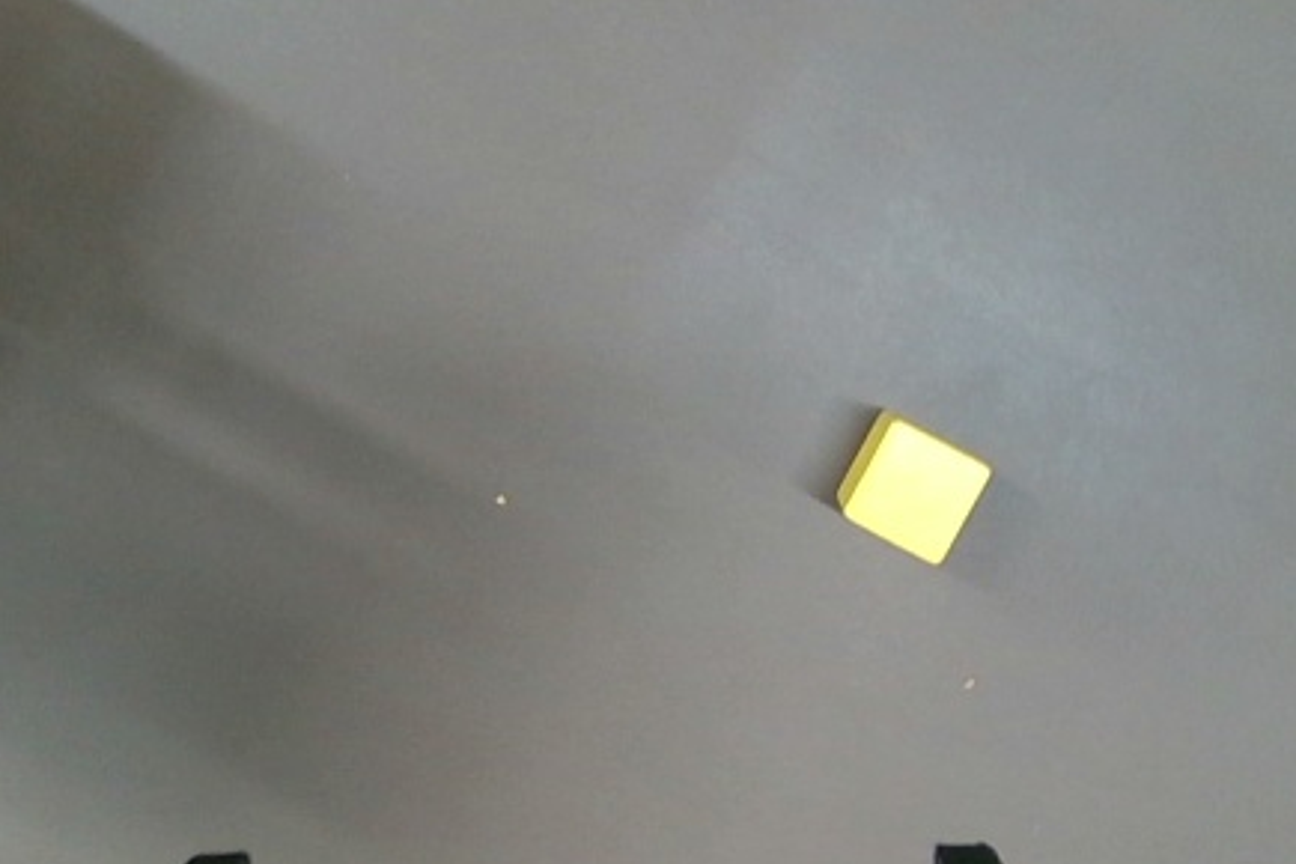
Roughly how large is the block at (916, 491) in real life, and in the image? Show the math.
Real span ≈ 5.6 cm
Edges: (855, 457), (967, 519)
Span in the image = √((967 - 855)² + (519 - 457)²) = 128 px
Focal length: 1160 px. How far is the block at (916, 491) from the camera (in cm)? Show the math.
Depth = focal length × real span / span in the image = 1160 × 5.6 / 128 = 50.8 cm
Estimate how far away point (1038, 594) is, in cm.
55.1
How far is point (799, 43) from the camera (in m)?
0.529
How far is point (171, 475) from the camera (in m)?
0.575
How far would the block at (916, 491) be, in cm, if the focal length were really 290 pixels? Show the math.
Depth = focal length × real span / span in the image = 290 × 5.6 / 128 = 12.7 cm
